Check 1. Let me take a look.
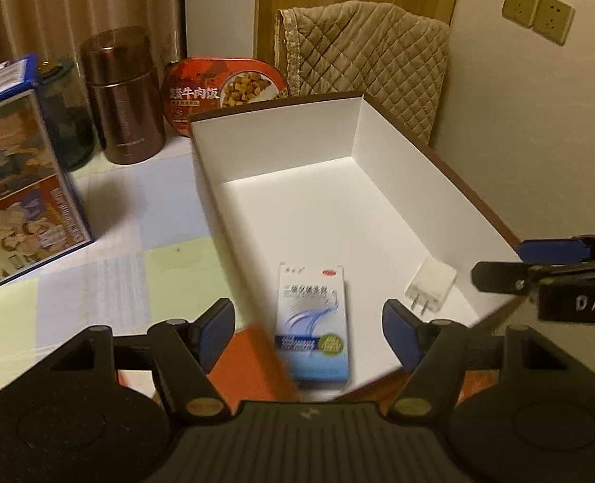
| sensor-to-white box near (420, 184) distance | 40.3 cm |
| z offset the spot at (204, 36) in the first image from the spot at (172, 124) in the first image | 37.2 cm |
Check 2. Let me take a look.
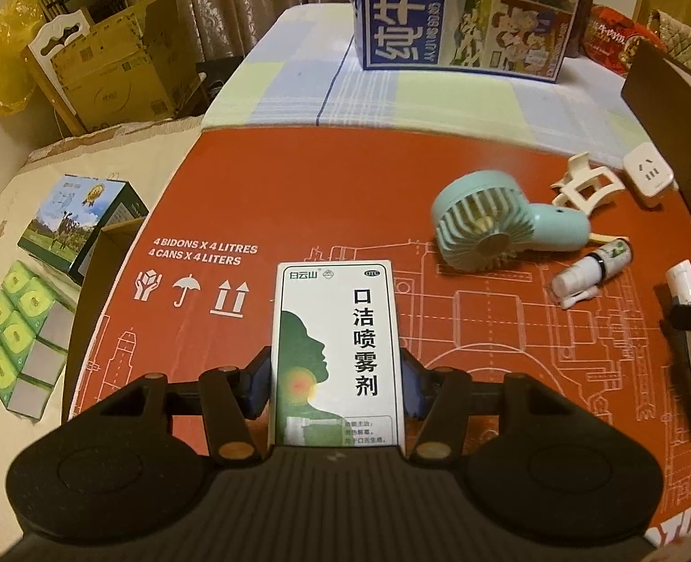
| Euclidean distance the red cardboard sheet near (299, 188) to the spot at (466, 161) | 14.6 cm |
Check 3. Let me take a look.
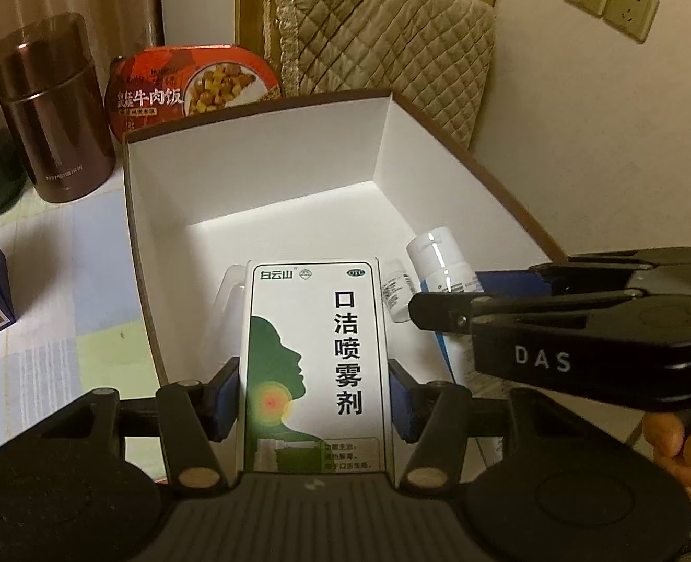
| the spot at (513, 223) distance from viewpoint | 25.9 cm |
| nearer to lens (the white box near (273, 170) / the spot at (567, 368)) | the spot at (567, 368) |
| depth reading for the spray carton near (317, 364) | 13.1 cm |
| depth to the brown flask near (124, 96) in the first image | 42.5 cm |
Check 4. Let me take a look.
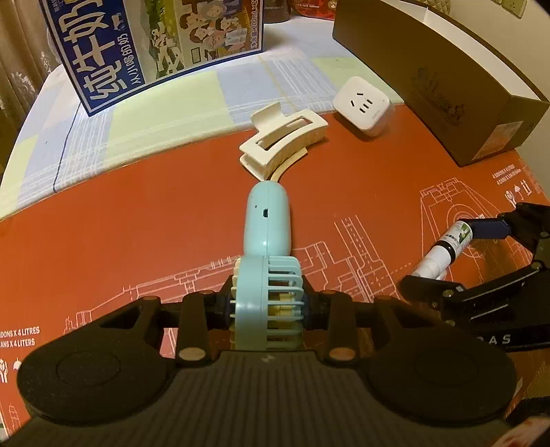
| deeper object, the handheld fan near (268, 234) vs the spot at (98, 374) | the handheld fan near (268, 234) |
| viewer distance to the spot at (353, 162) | 23.5 cm |
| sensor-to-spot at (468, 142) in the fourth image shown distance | 21.4 cm |
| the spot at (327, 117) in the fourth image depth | 26.7 cm |
